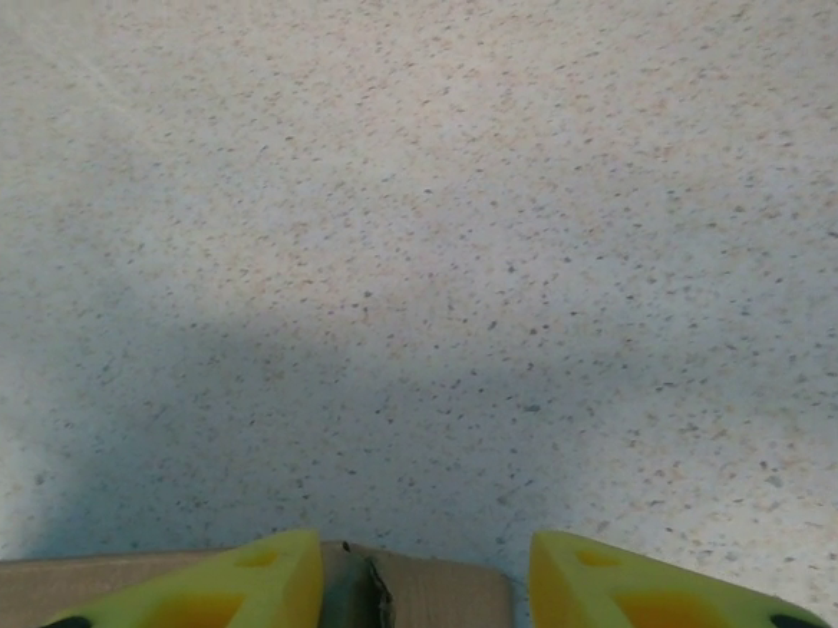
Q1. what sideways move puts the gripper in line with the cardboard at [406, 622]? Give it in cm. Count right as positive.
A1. -0.3

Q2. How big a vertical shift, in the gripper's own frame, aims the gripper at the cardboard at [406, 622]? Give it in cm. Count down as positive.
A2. +1.8

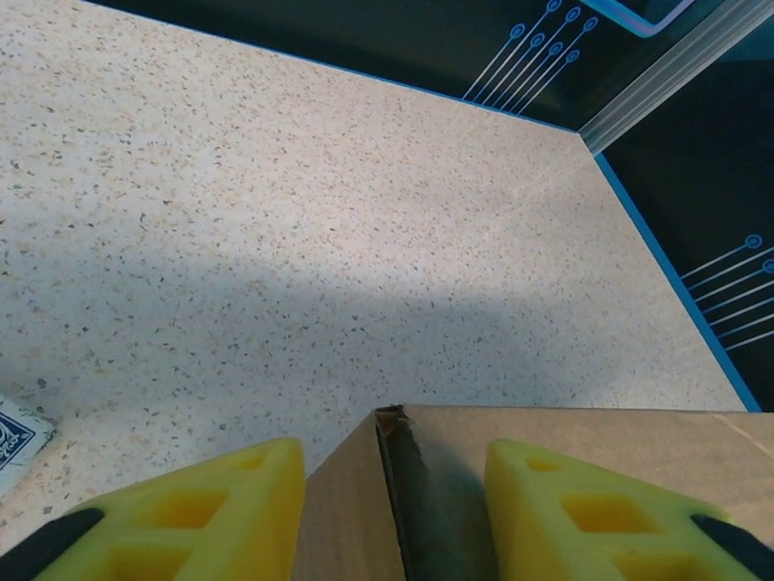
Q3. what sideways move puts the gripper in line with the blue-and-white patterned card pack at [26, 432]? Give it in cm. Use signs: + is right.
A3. -13.9

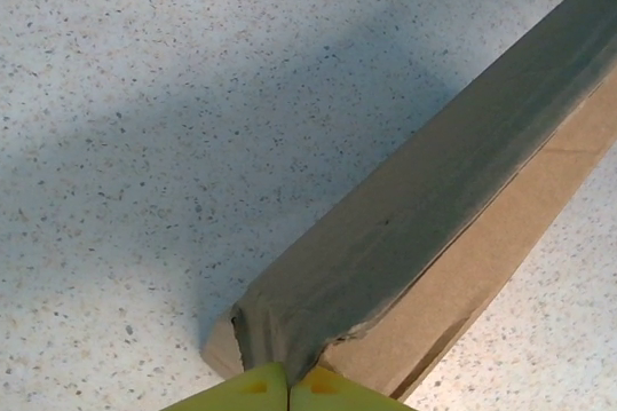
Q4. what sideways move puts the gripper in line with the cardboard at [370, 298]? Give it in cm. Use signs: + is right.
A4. +1.9

